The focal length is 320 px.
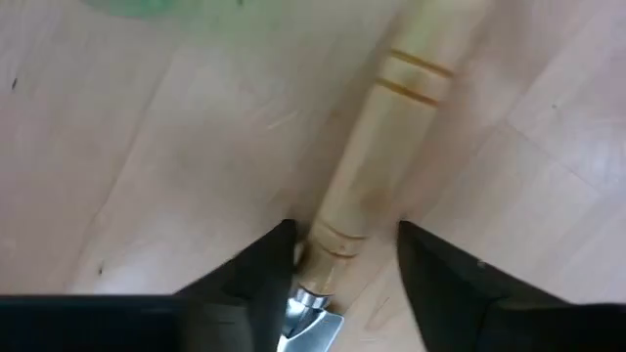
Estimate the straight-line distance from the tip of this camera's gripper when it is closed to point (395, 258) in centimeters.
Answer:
1.9

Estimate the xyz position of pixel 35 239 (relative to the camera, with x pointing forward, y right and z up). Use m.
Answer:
(0.102, -0.091, -0.020)

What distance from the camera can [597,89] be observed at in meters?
0.090

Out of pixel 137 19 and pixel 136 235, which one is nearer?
pixel 137 19

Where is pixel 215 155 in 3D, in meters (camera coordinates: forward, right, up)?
(0.094, -0.030, 0.007)

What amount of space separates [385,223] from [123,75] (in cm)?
8.7

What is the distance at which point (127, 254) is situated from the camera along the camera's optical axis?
0.344 ft

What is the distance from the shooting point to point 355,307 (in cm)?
11.0

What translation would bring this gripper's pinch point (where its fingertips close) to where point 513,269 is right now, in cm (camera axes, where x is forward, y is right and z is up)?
(0.0, 5.9, -1.3)

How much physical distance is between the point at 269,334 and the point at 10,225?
0.305ft

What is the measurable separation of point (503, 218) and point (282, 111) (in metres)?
0.079

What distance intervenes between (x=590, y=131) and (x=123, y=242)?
0.150m

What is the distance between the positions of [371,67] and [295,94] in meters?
0.022

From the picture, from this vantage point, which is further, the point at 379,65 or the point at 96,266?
the point at 96,266

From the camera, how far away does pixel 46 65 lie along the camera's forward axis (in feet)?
0.278

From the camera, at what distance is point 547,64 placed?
88 millimetres

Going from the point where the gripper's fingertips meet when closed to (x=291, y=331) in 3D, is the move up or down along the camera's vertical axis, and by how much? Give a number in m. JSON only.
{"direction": "down", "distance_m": 0.032}

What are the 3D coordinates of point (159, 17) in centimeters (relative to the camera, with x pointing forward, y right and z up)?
(8.2, -4.1, 4.2)

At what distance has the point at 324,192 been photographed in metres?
0.098

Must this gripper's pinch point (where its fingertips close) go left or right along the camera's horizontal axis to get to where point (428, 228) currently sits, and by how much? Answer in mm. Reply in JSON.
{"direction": "right", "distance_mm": 27}

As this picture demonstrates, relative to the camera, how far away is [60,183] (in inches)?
3.78

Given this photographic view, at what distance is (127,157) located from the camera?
94mm

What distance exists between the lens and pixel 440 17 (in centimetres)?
8.1

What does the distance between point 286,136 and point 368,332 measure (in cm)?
8.0
